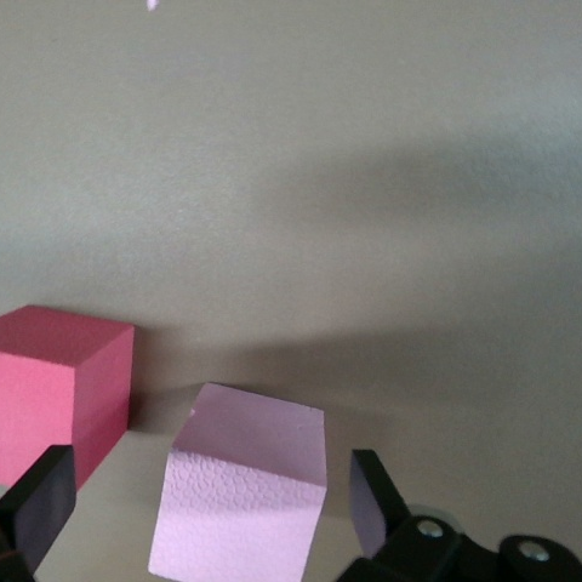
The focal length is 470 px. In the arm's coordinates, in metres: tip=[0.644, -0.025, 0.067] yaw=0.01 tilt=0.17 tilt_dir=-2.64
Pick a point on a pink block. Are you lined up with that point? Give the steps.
Pink block: at (239, 497)
Going straight down, the gripper lands at: (223, 447)
Error right in the image ≈ 0.008 m
Error up in the image ≈ -0.017 m
Image right, in the arm's axes = (cos(yaw), sin(yaw)) = (cos(0.01), sin(0.01)) = (1.000, 0.010)
Image up, in the arm's axes = (-sin(yaw), cos(yaw)) = (-0.010, 1.000)
Move = error right · image right + error up · image up = 0.008 · (1.000, 0.010) + (-0.017) · (-0.010, 1.000) = (0.008, -0.017) m
Target = tip + move = (0.644, -0.025) + (0.008, -0.017) = (0.652, -0.042) m
Length of the move = √(0.008² + (-0.017)²) = 0.019 m
Lined up (within 0.02 m)? 0.019 < 0.02, so yes
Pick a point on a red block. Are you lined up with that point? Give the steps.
Red block: at (33, 395)
Going straight down, the gripper lands at: (223, 447)
Error right in the image ≈ -0.074 m
Error up in the image ≈ 0.021 m
Image right, in the arm's axes = (cos(yaw), sin(yaw)) = (cos(0.01), sin(0.01)) = (1.000, 0.010)
Image up, in the arm's axes = (-sin(yaw), cos(yaw)) = (-0.010, 1.000)
Move = error right · image right + error up · image up = -0.074 · (1.000, 0.010) + 0.021 · (-0.010, 1.000) = (-0.074, 0.020) m
Target = tip + move = (0.644, -0.025) + (-0.074, 0.020) = (0.570, -0.005) m
Length of the move = √((-0.074)² + 0.020²) = 0.077 m
Lined up (within 0.02 m)? 0.077 ≥ 0.02, so no
